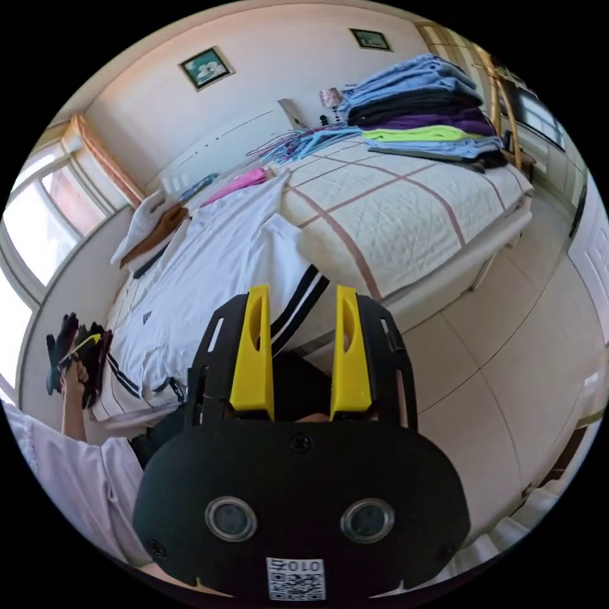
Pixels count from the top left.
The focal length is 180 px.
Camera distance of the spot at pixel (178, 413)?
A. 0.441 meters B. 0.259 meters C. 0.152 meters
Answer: B
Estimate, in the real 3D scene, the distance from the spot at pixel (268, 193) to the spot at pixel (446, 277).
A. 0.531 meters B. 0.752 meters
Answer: A
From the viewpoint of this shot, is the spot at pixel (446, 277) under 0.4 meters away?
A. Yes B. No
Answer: A
